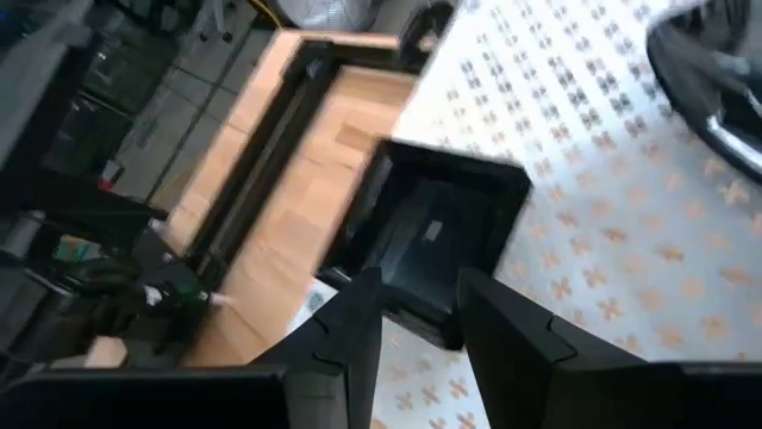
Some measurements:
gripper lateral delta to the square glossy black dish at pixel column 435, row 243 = Right: 0.6 centimeters.
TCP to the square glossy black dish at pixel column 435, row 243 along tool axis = 2.9 centimeters.
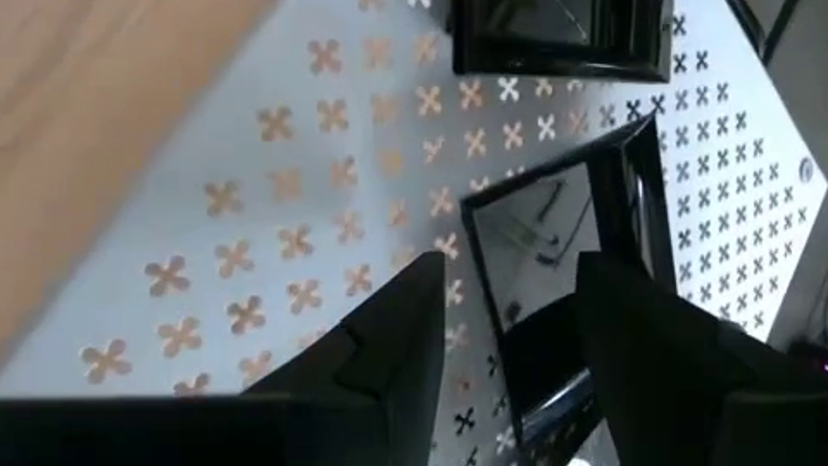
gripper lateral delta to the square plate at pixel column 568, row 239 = Right: 1.6 centimeters.
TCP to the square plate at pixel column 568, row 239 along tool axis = 3.4 centimeters.
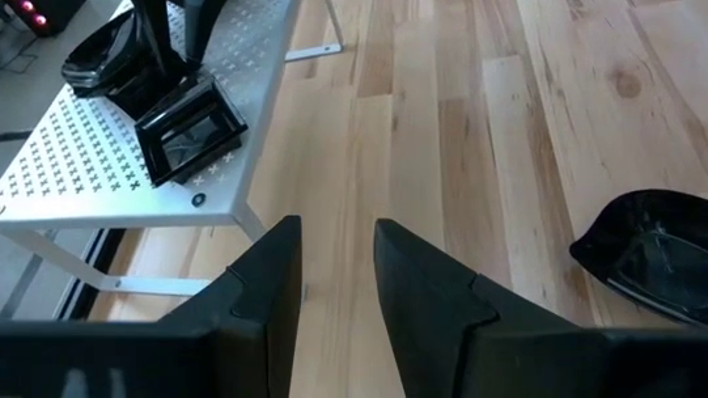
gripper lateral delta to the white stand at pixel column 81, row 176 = Left: 16.9 centimeters.
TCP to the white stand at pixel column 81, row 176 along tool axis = 18.0 centimeters.
